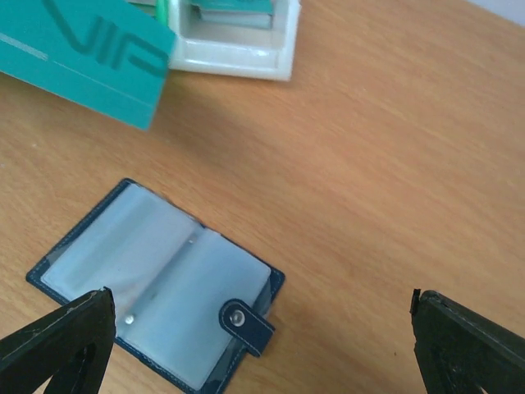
Q1. If you push the teal credit card at (99,53) sideways from its left side, as seen from the camera, does it move away from the gripper or toward the gripper?
A1. Toward the gripper

Q2. Which direction, left or right, do you sweep the teal credit card at (99,53) to get it closer to the gripper, as the camera sees it?
A2. Right

